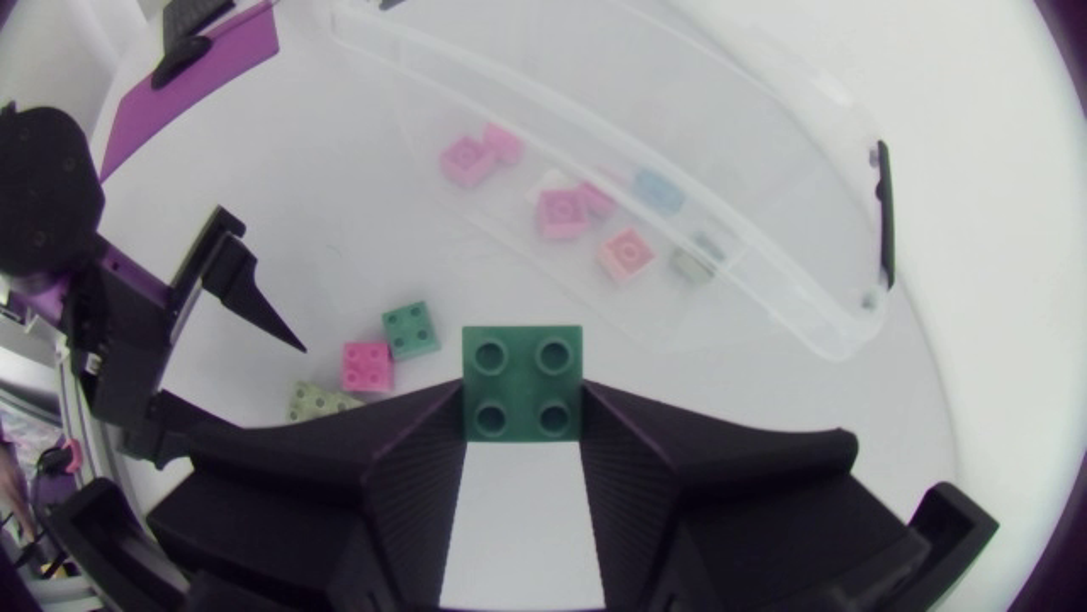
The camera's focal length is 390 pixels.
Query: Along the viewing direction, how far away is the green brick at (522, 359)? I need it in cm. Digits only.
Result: 9.5
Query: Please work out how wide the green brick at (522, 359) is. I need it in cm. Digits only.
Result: 2.9
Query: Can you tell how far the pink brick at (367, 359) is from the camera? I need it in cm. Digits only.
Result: 23.1
